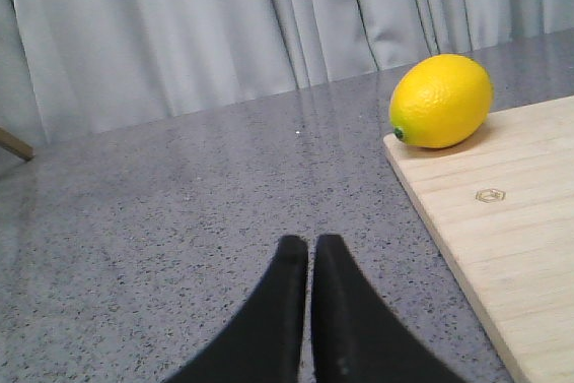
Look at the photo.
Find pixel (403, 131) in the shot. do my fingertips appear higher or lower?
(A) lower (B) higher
A

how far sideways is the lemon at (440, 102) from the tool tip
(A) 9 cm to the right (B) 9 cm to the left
A

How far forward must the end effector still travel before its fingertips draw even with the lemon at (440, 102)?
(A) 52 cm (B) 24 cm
B

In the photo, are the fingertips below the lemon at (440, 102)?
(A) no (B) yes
B

